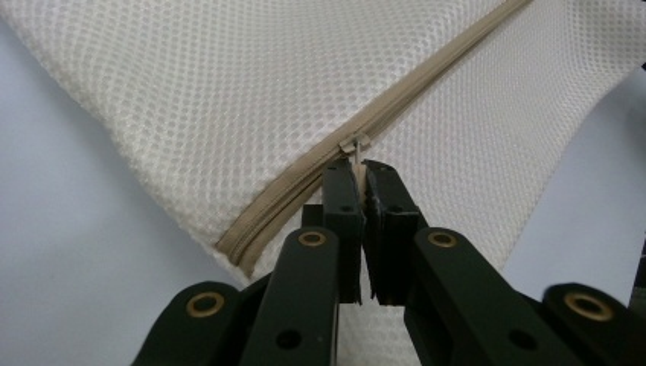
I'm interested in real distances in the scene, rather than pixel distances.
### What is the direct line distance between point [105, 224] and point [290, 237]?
Around 9.7 cm.

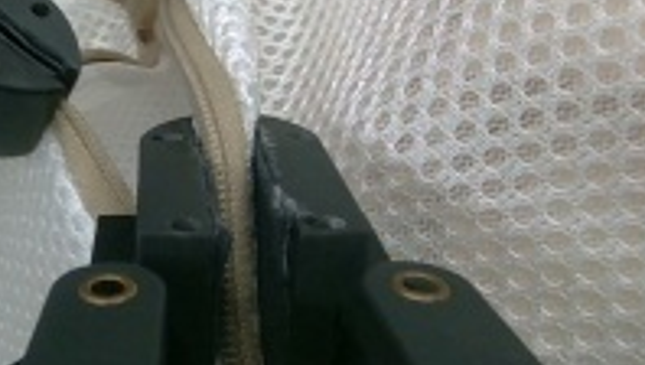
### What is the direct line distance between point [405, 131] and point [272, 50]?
Around 4.3 cm.

